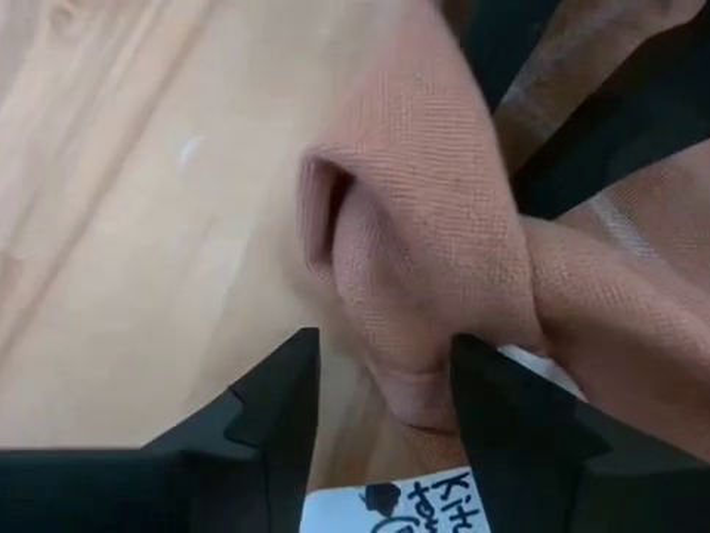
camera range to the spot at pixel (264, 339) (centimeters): 11.1
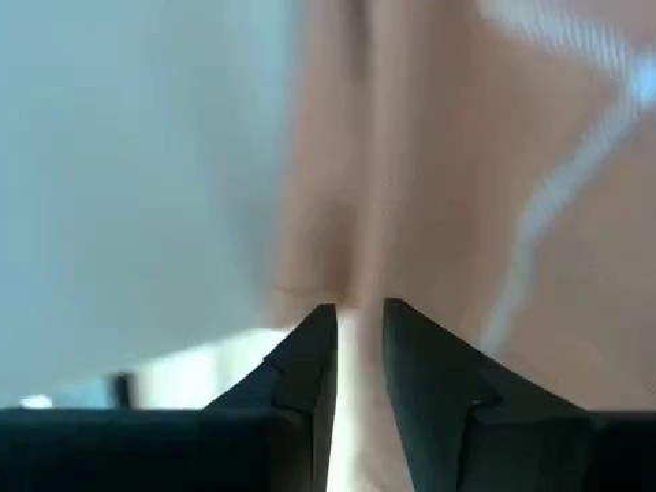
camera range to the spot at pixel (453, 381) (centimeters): 6.8
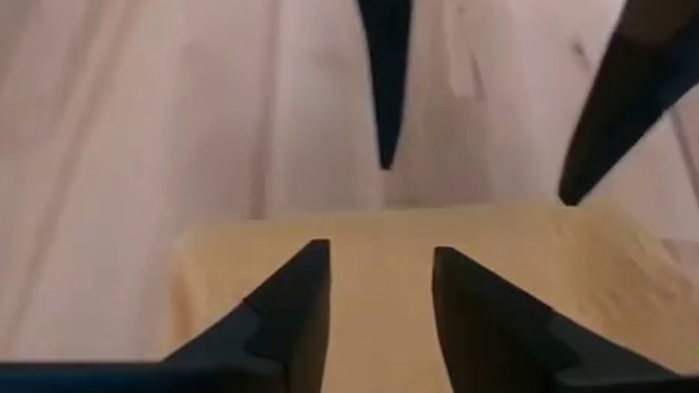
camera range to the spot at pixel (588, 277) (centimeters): 21.9
